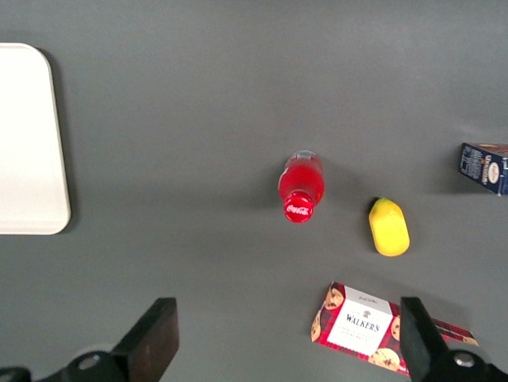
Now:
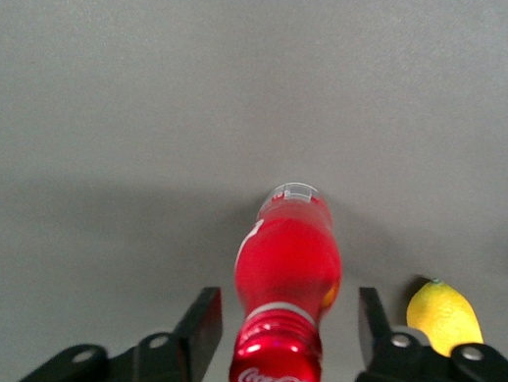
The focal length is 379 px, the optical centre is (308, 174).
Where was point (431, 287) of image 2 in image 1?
[379, 200]
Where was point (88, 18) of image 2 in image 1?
[187, 71]
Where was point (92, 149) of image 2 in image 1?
[193, 140]
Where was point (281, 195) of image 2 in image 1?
[296, 157]
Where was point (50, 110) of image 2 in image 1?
[170, 121]
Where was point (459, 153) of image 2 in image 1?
[390, 127]
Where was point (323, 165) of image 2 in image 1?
[316, 139]
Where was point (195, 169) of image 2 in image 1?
[248, 147]
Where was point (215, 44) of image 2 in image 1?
[254, 80]
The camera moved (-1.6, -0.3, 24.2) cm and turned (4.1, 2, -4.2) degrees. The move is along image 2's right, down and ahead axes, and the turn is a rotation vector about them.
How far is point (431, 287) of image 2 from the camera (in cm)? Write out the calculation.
Match in image 1: (379, 200)
Lens distortion: small
Without the rotation = (379, 200) rotated by (-4.1, -2, 4.2) degrees = (363, 232)
Shift in x = 363 - 431 = -68 px
Pixels from centre = 363 - 308 = 55 px
Depth = (focal length × move right - pixels from centre × move ahead) / shift = (379 × (-1.6) - 55 × 24.2) / (-68) = (-606.4 - 1331) / (-68) = -1937.4 / (-68) = 28.5 cm
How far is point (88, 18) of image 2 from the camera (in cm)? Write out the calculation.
Match in image 1: (187, 71)
Lens distortion: small
Without the rotation = (187, 71) rotated by (-4.1, -2, 4.2) degrees = (181, 90)
Shift in x = 181 - 88 = 93 px
Pixels from centre = 181 - 308 = -127 px
Depth = (focal length × move right - pixels from centre × move ahead) / shift = (379 × (-1.6) - (-127) × 24.2) / 93 = (-606.4 - (-3073.4)) / 93 = 2467 / 93 = 26.5 cm
